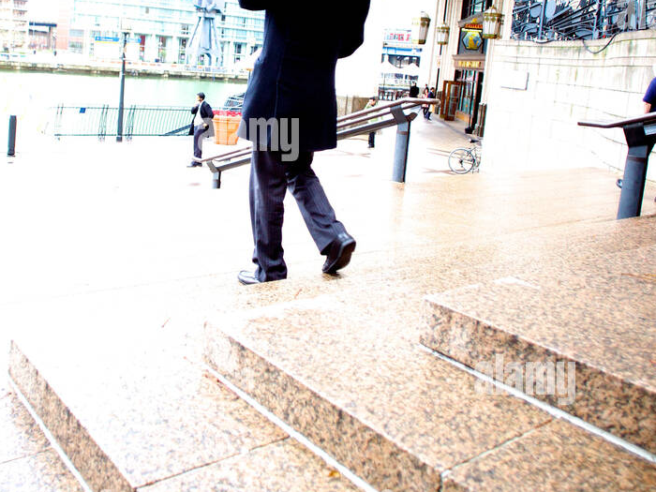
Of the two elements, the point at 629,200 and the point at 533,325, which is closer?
the point at 533,325

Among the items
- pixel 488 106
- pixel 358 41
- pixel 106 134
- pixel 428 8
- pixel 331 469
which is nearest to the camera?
pixel 331 469

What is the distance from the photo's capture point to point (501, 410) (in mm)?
2152

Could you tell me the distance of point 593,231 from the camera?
5058 mm

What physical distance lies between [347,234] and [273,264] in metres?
0.46

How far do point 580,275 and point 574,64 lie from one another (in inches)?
423

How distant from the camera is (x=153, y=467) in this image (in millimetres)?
1917

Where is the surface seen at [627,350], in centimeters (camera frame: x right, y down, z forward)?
(95, 32, 220)

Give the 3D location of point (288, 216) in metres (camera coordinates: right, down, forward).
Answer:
(-0.47, -0.34, 7.14)

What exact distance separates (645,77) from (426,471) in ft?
32.7

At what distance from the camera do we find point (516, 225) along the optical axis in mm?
6371

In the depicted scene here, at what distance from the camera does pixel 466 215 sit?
7.05 meters

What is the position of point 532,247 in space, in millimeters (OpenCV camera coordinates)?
(1419, -6, 4669)

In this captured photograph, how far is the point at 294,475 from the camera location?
1992 millimetres

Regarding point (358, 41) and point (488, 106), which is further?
point (488, 106)

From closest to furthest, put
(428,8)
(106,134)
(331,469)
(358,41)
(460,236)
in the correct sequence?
(331,469) < (358,41) < (460,236) < (106,134) < (428,8)

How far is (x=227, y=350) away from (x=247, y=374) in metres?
0.15

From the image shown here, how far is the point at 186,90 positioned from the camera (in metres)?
73.1

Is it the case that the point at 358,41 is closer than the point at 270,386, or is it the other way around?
the point at 270,386

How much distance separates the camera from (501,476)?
5.87 ft

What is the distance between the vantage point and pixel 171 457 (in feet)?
6.48

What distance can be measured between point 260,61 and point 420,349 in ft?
5.60

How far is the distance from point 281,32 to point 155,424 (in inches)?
80.3
